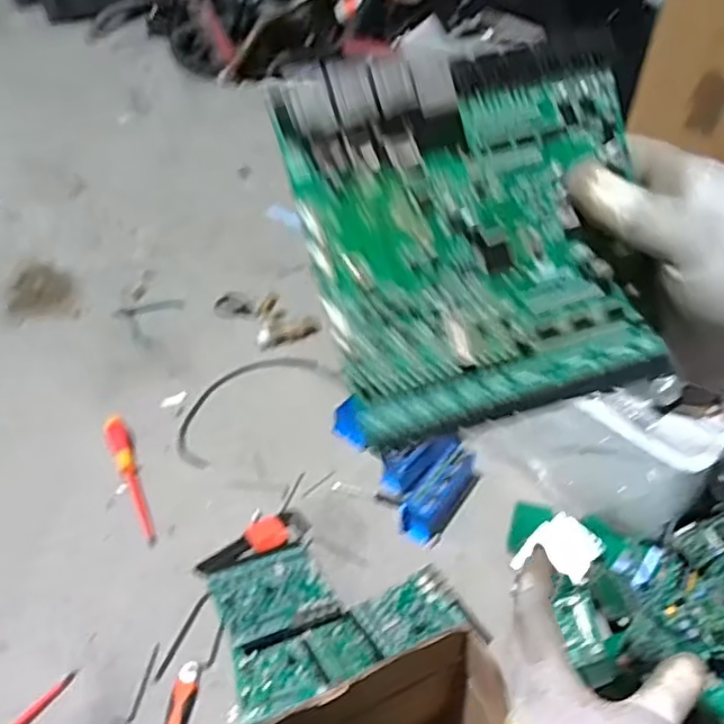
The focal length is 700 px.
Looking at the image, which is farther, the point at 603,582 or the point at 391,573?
the point at 391,573

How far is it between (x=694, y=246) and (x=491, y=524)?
87.3cm

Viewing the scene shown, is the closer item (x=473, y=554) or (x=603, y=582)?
(x=603, y=582)

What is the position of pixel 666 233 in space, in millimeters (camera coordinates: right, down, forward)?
(131, -55, 294)

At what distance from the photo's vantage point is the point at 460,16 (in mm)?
1847

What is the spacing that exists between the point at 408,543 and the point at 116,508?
0.468 meters

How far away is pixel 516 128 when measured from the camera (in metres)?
0.322

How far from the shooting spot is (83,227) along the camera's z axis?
1710 mm

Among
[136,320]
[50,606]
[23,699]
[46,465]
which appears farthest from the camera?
[136,320]

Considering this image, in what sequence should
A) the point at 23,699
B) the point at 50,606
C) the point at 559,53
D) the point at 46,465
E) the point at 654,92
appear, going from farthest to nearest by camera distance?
the point at 559,53
the point at 46,465
the point at 654,92
the point at 50,606
the point at 23,699

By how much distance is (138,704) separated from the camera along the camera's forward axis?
36.11 inches

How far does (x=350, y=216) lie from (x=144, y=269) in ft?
4.414

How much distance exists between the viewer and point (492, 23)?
1.793 metres

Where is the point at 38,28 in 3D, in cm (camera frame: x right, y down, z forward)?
(-86.0, -89.0, 223.1)

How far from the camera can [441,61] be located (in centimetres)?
172.9

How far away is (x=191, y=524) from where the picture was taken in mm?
1114

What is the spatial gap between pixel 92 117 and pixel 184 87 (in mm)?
253

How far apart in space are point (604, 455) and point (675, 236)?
0.809m

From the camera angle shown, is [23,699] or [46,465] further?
[46,465]

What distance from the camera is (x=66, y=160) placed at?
187.6cm

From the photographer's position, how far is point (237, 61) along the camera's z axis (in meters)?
2.067

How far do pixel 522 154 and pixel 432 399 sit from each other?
0.383 feet

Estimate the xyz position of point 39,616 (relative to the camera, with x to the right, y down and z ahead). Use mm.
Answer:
(-446, 362, 1013)
